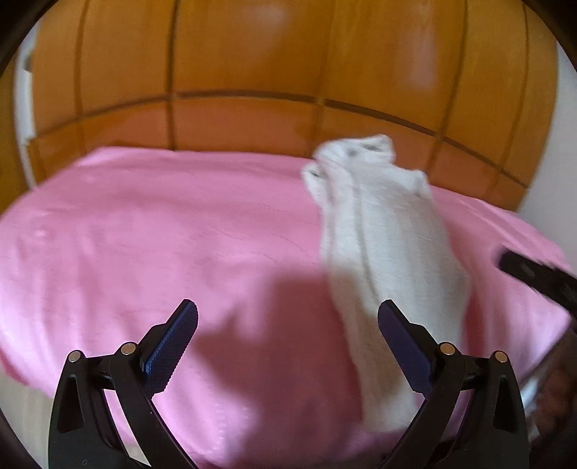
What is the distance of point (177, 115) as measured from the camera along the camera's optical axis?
43.0 centimetres

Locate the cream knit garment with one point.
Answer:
[382, 235]

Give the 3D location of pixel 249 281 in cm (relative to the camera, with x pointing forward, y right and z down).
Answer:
(19.4, -3.6, 3.9)

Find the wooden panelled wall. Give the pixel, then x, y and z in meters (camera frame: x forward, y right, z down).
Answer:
(251,64), at (0.370, -0.081, -0.376)

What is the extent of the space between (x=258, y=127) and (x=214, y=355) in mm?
482

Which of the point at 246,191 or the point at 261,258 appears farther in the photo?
the point at 246,191

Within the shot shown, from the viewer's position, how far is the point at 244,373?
0.441ft

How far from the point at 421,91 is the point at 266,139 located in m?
0.423

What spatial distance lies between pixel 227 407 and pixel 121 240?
0.210m

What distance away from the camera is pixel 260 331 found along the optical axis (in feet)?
0.529

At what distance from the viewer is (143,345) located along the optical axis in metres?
0.065

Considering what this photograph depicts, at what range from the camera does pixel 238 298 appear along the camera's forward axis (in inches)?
7.09

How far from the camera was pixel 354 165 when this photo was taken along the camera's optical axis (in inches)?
14.64

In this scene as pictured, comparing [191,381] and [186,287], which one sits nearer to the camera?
[191,381]

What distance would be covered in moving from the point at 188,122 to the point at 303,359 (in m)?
0.539

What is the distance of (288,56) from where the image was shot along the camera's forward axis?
36.2 centimetres

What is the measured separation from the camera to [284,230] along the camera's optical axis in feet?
0.836

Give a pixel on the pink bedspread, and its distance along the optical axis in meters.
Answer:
(162, 235), 0.223 meters

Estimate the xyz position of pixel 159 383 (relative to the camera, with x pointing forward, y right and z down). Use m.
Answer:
(0.060, -0.049, 0.055)
